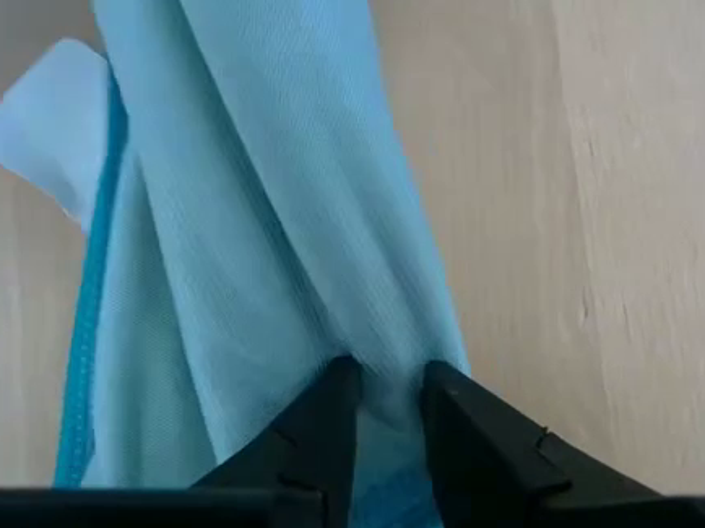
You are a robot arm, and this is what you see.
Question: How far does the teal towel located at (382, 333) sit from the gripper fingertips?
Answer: 13 millimeters.

